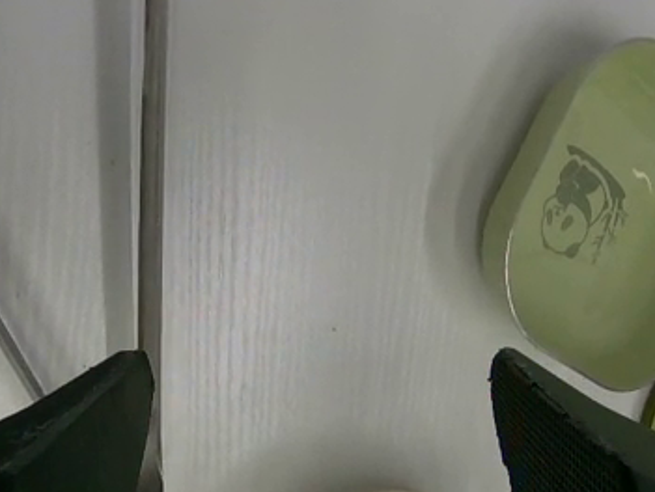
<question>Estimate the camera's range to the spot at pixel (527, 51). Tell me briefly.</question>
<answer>Along the camera's viewing axis, the spot at pixel (527, 51) is 32.7 centimetres out.</answer>
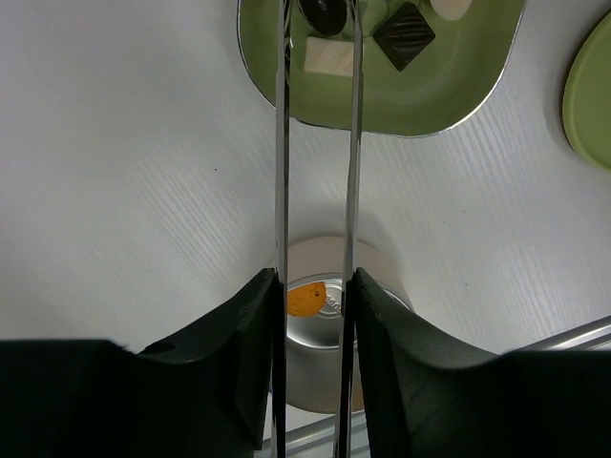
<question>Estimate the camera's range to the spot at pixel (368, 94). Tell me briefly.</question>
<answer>Along the camera's viewing axis, the spot at pixel (368, 94) is 22.5 centimetres out.</answer>
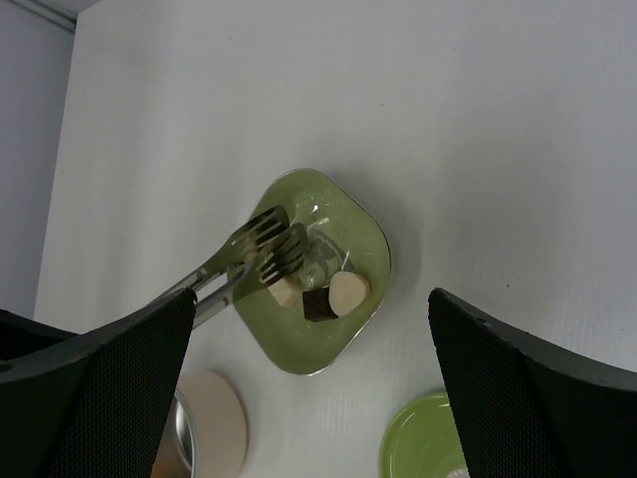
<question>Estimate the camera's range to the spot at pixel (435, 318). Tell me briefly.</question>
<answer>Along the camera's viewing axis, the spot at pixel (435, 318) is 14.3 centimetres out.</answer>
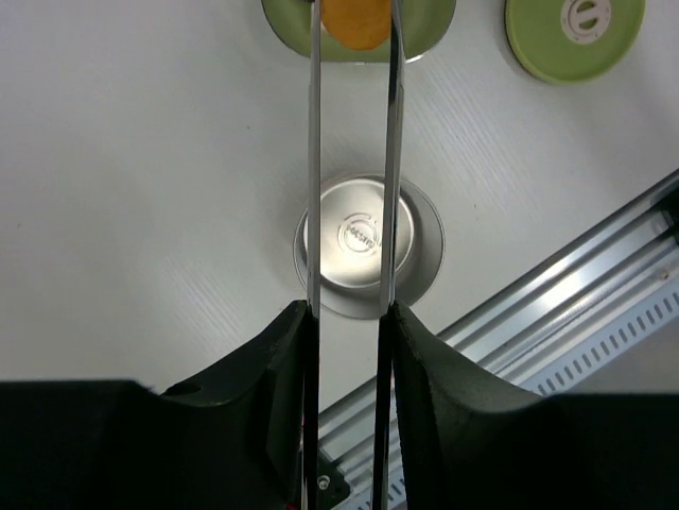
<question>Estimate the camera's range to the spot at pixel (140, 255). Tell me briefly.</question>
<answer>Along the camera's viewing axis, the spot at pixel (140, 255) is 36.2 centimetres out.</answer>
